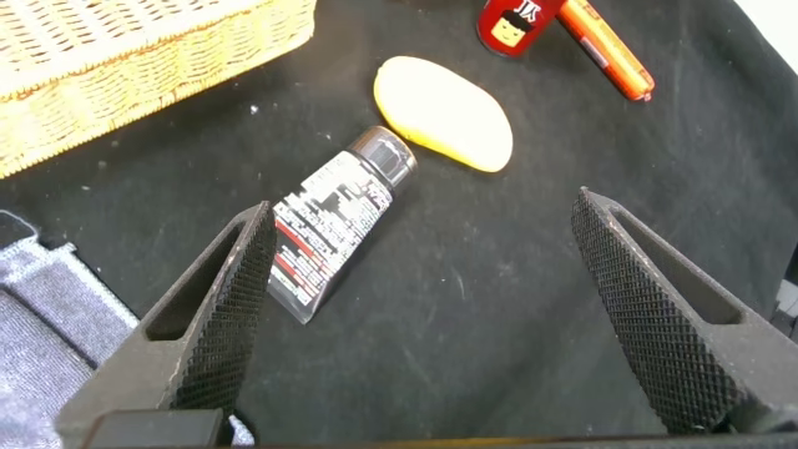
<question>open gripper how much for the tube @ (328, 213)?</question>
<answer>53 mm</answer>
<question>What is the longest measurement of the tube @ (328, 213)?</question>
<answer>132 mm</answer>
<question>Estimate the distance between the camera and the tube @ (328, 213).</question>
<answer>257 mm</answer>
